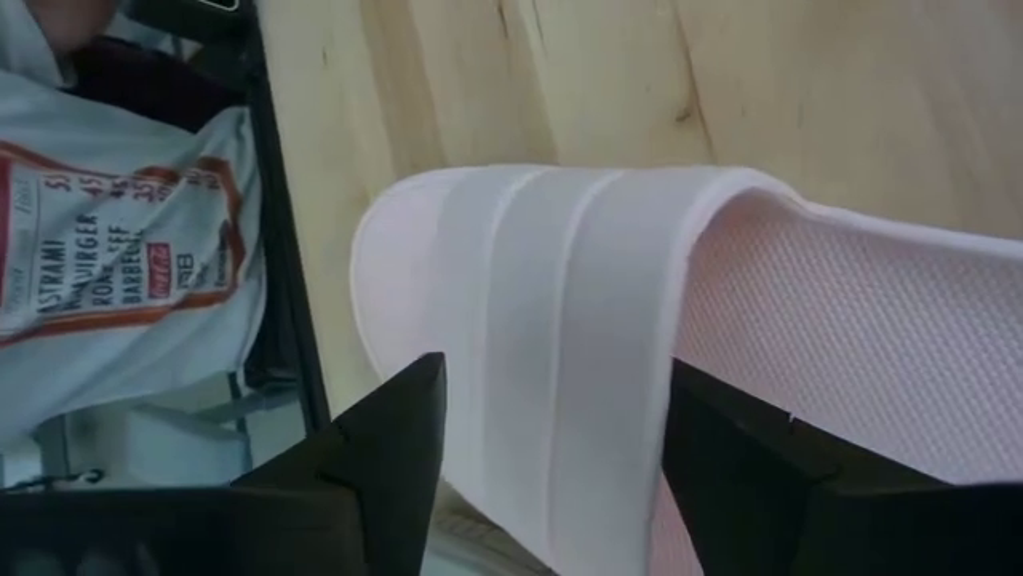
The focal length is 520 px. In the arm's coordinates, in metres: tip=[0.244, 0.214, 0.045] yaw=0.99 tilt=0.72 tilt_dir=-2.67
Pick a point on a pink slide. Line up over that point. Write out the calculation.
Pink slide: pixel (566, 274)
Spot straight below the gripper: (558, 372)
Gap right in the image ≈ 0.007 m
Gap up in the image ≈ 0.021 m
Image right, in the arm's axes = (cos(yaw), sin(yaw)) = (cos(0.99), sin(0.99)) = (0.549, 0.836)
Image up, in the arm's axes = (-sin(yaw), cos(yaw)) = (-0.836, 0.549)
Move = gap right * image right + gap up * image up = 0.007 * (0.549, 0.836) + 0.021 * (-0.836, 0.549) = (-0.014, 0.017) m
New position = tip + move = (0.244, 0.214) + (-0.014, 0.017) = (0.230, 0.231) m
Distance to move = sqrt((-0.014)^2 + 0.017^2) = 0.022 m
Lined up before the move (within 0.02 m)? 0.022 >= 0.02, so no
